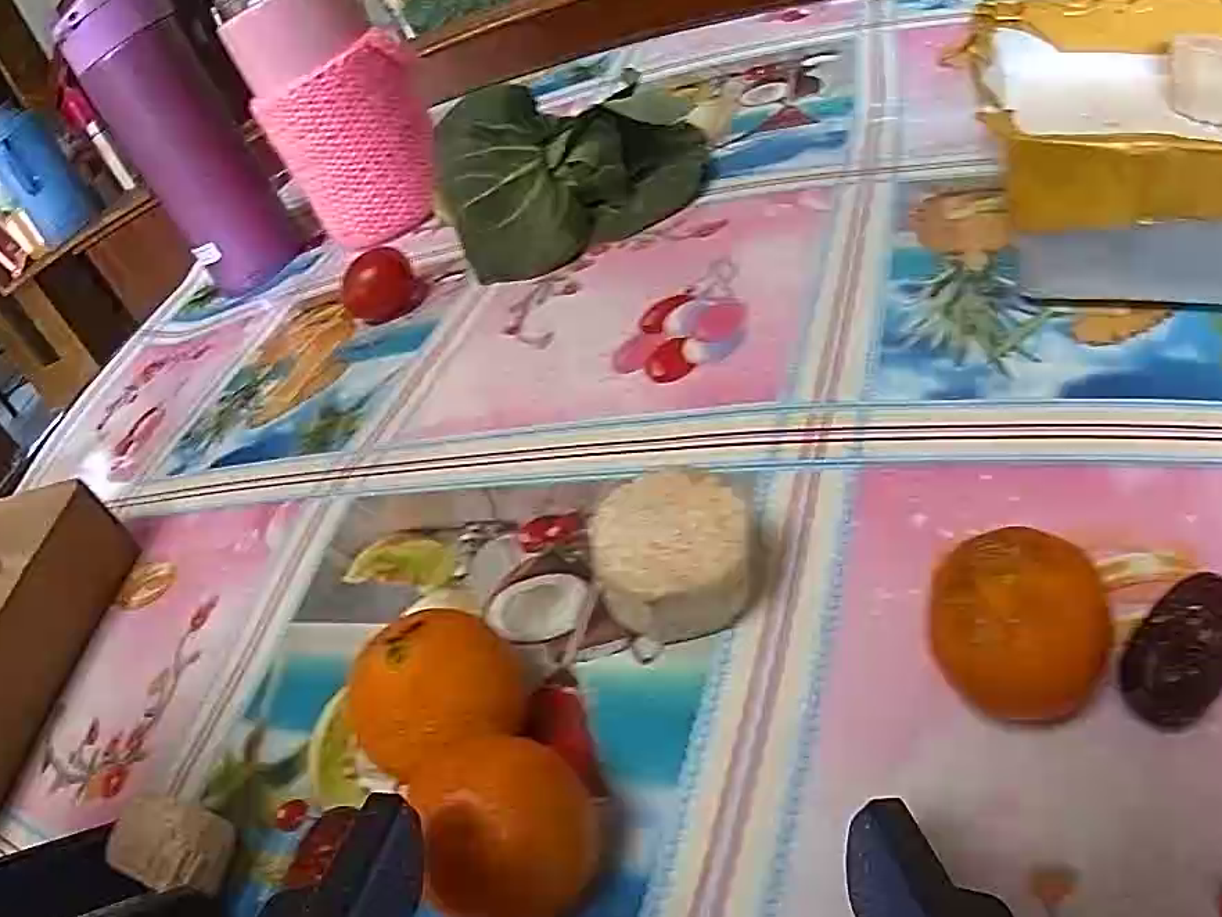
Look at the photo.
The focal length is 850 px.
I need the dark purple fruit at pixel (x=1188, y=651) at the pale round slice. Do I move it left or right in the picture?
left
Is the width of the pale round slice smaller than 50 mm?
yep
